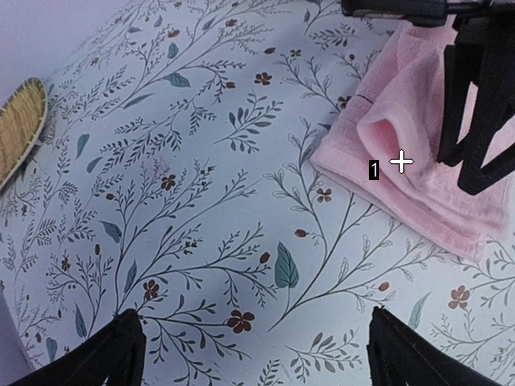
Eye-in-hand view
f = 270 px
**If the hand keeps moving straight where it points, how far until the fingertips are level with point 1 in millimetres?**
94 mm

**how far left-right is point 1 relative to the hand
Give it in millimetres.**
97 mm right

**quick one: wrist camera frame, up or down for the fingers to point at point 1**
Up

